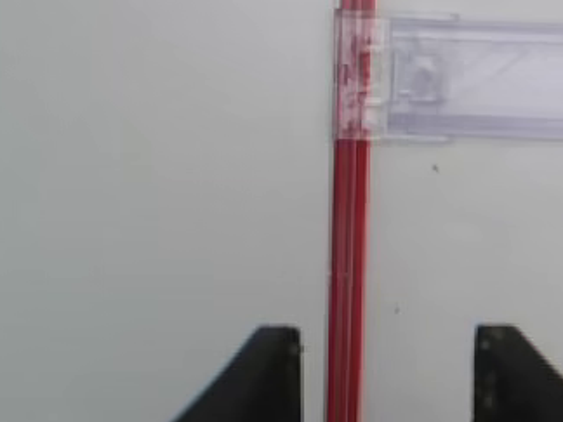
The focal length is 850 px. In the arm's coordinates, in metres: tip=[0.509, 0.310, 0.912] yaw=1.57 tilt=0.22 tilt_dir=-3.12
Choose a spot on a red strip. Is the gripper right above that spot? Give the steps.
Red strip: at (350, 162)
Spot straight below the gripper: (384, 210)
Error right in the image ≈ -0.010 m
Error up in the image ≈ 0.015 m
Image right, in the arm's axes = (cos(yaw), sin(yaw)) = (cos(1.57), sin(1.57)) = (0.001, 1.000)
Image up, in the arm's axes = (-sin(yaw), cos(yaw)) = (-1.000, 0.001)
Move = error right × image right + error up × image up = -0.010 × (0.001, 1.000) + 0.015 × (-1.000, 0.001) = (-0.015, -0.010) m
Target = tip + move = (0.509, 0.310) + (-0.015, -0.010) = (0.494, 0.300) m
Distance to move = √((-0.015)² + (-0.010)²) = 0.018 m
Lined up (within 0.02 m)? 0.018 < 0.02, so yes
